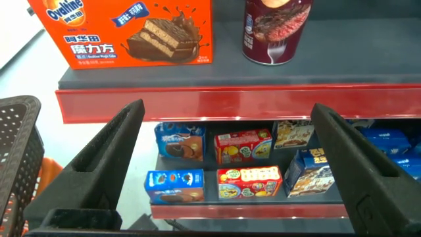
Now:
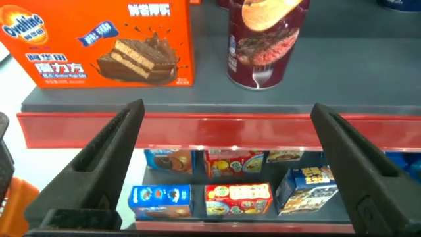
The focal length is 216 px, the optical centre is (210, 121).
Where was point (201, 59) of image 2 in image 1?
[217, 41]
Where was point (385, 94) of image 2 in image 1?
[389, 66]
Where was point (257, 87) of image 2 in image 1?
[271, 63]
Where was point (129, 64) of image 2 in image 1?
[156, 43]
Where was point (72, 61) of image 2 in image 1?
[105, 42]
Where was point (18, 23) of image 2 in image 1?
[61, 6]
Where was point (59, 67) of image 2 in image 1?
[92, 48]
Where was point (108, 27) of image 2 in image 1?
[140, 8]
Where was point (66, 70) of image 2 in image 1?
[98, 51]
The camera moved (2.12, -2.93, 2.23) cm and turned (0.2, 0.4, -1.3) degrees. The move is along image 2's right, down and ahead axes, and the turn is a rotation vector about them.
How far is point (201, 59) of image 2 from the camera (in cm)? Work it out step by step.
Match in image 1: (217, 41)
Lens distortion: small
Corrected for the turn = (217, 41) rotated by (-0.2, -0.4, 1.3) degrees = (217, 42)
Parallax in y = 42 - 59 = -17 px
Pixels from centre = 42 - 121 = -79 px
Depth = (focal length * move down - pixels from centre * move ahead) / parallax = (216 * (-2.93) - (-79) * 2.23) / (-17) = (-632.88 - (-176.17)) / (-17) = -456.71 / (-17) = 26.9 cm
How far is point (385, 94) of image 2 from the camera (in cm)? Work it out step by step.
Match in image 1: (389, 66)
Lens distortion: small
Corrected for the turn = (389, 66) rotated by (-0.2, -0.4, 1.3) degrees = (388, 71)
Parallax in y = 71 - 94 = -23 px
Pixels from centre = 71 - 121 = -50 px
Depth = (focal length * move down - pixels from centre * move ahead) / parallax = (216 * (-2.93) - (-50) * 2.23) / (-23) = (-632.88 - (-111.5)) / (-23) = -521.38 / (-23) = 22.7 cm
